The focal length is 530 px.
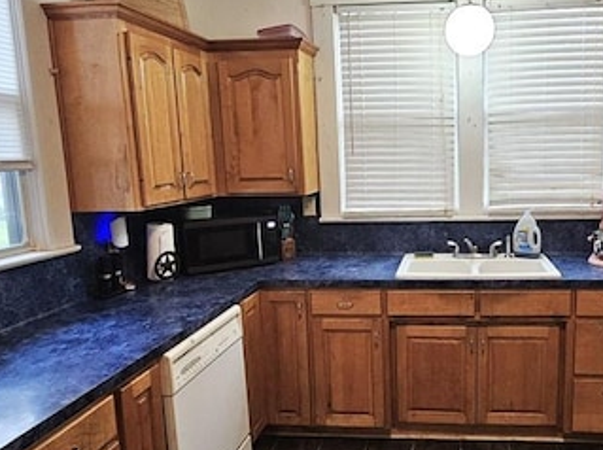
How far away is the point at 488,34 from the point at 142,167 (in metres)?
1.62

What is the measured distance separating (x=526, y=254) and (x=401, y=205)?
2.60 feet

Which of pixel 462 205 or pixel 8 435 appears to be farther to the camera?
pixel 462 205

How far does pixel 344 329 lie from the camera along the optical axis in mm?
2706

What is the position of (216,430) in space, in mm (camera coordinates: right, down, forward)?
(-317, 824, 2215)

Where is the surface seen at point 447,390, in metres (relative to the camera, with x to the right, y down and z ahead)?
(0.76, 0.85, 2.62)

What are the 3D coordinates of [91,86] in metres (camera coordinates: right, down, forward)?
(-0.83, -0.57, 2.39)

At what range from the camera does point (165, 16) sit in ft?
9.82

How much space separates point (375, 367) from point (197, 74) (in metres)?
1.78

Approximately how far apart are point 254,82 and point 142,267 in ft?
3.73

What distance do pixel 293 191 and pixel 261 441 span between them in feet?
4.40

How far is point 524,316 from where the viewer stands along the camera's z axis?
2458 mm

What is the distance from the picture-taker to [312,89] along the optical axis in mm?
3171

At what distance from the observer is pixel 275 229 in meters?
3.11

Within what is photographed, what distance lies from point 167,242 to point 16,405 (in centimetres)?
139

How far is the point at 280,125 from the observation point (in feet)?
9.77

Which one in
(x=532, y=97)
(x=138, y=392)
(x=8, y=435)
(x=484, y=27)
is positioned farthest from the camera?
(x=532, y=97)

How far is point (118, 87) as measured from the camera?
2.37m

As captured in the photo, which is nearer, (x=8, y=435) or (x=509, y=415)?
(x=8, y=435)

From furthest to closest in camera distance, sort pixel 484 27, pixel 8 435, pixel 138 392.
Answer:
pixel 484 27
pixel 138 392
pixel 8 435

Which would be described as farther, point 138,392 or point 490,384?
point 490,384

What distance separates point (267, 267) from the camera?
3030 mm

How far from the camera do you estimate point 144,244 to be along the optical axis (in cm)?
289
